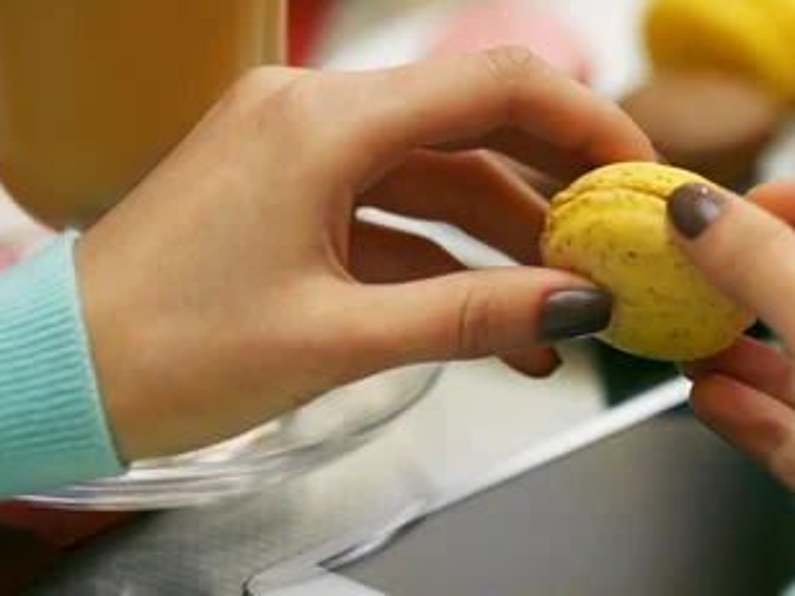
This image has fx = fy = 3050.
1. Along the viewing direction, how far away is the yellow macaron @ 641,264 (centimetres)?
58.0 cm
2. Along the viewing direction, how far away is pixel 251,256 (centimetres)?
57.5 cm
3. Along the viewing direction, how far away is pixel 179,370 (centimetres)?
57.6 cm
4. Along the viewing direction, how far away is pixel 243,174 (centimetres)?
58.0 cm
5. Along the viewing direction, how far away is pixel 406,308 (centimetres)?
57.6 cm
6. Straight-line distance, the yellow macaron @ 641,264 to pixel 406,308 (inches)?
1.8 in
